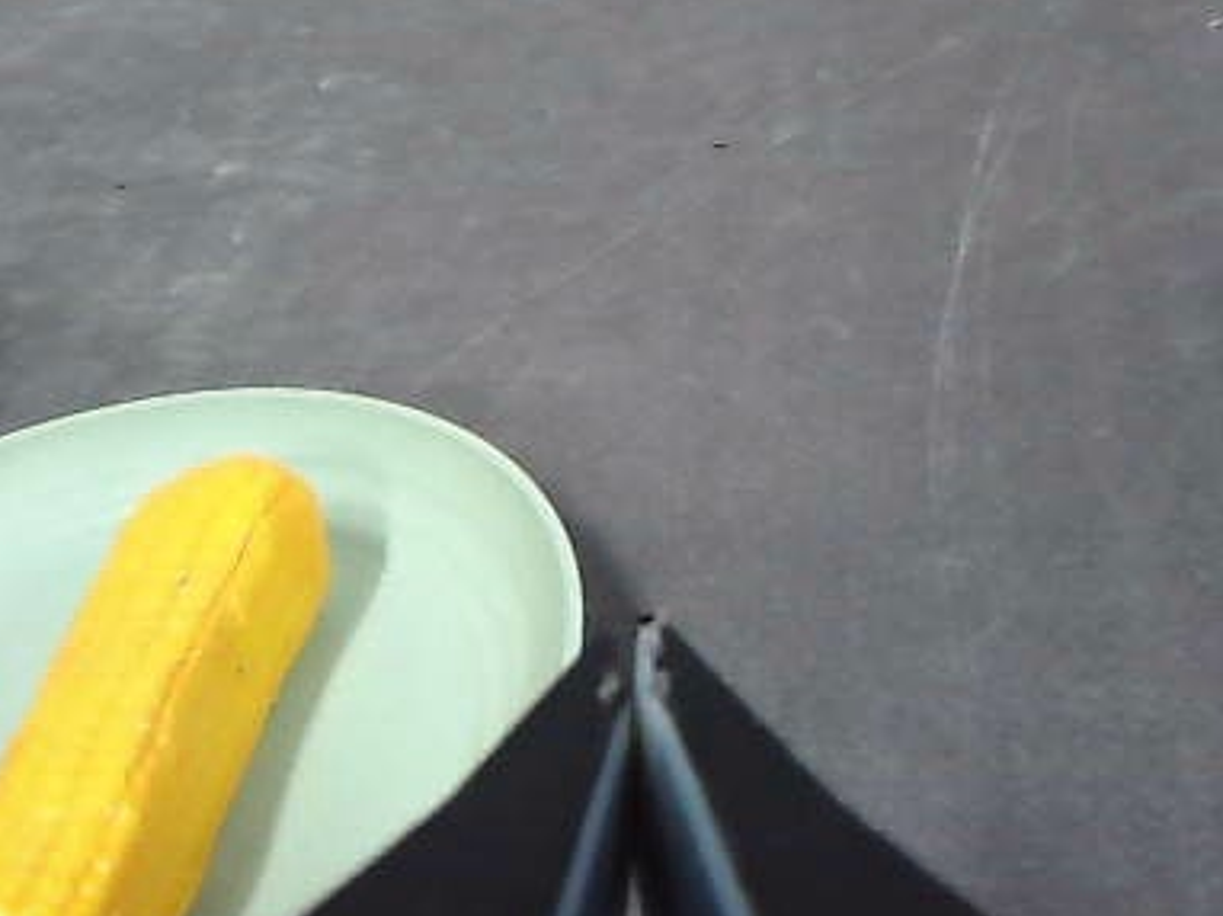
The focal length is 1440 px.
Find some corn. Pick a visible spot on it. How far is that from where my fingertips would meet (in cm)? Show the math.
Where the fingertips would meet: pixel (635, 665), depth ≈ 13.4 cm
Corn: pixel (104, 815), depth ≈ 23.2 cm
Forward = object depth - fingertip depth = 23.2 - 13.4 = 9.8 cm
Right of the fingertips ≈ -8.5 cm
Down from the fingertips ≈ 4.3 cm
Straight-line distance = √(forward² + right² + down²) = √(9.8² + (-8.5)² + 4.3²) = 13.7 cm
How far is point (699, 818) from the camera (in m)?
0.093
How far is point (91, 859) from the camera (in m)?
0.227
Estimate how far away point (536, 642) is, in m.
0.291
